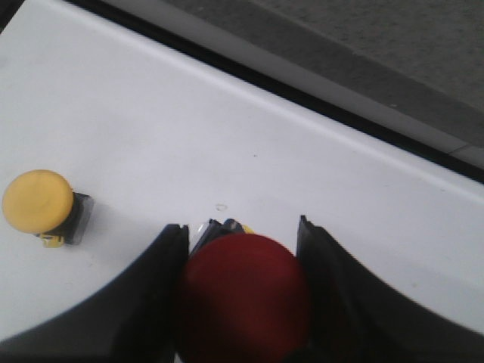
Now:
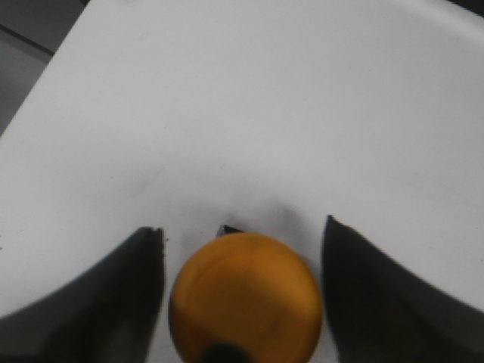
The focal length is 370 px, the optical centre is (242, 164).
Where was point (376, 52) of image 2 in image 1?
[151, 92]
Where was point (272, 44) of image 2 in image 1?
[87, 89]
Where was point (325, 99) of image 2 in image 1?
[120, 119]
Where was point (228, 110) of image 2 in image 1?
[58, 128]
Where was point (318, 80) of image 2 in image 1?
[115, 108]
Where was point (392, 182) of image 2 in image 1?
[158, 163]
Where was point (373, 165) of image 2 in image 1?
[148, 154]
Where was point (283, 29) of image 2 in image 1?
[94, 80]
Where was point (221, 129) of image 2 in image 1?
[54, 139]
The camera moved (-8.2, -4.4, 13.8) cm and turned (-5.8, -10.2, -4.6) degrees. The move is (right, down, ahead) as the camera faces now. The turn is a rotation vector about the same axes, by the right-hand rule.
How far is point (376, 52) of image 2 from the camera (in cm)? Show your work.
In image 1: (151, 92)
Lens distortion: small
Without the rotation = (151, 92) rotated by (5.8, 10.2, 4.6) degrees = (225, 50)
Parallax in x = 225 - 376 = -151 px
Pixels from centre = 225 - 242 = -17 px
Depth = (focal length * move right - pixels from centre * move ahead) / parallax = (370 * (-8.2) - (-17) * 13.8) / (-151) = (-3034 - (-234.6)) / (-151) = -2799.4 / (-151) = 18.5 cm
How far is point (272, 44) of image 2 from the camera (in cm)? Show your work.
In image 1: (87, 89)
Lens distortion: small
Without the rotation = (87, 89) rotated by (5.8, 10.2, 4.6) degrees = (164, 45)
Parallax in x = 164 - 272 = -108 px
Pixels from centre = 164 - 242 = -78 px
Depth = (focal length * move right - pixels from centre * move ahead) / parallax = (370 * (-8.2) - (-78) * 13.8) / (-108) = (-3034 - (-1076.4)) / (-108) = -1957.6 / (-108) = 18.1 cm
